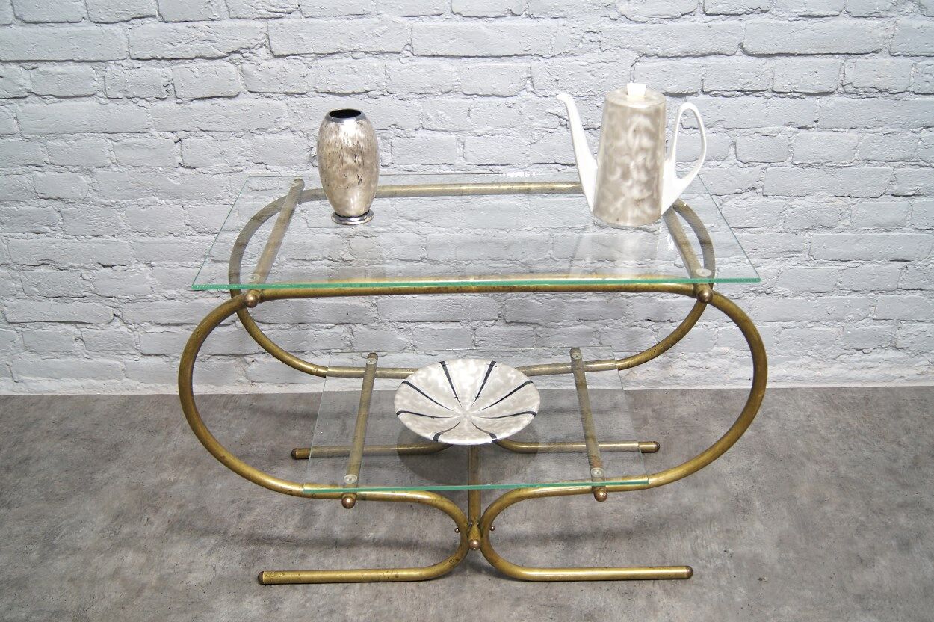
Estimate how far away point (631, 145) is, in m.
1.450
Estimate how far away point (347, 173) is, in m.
1.469
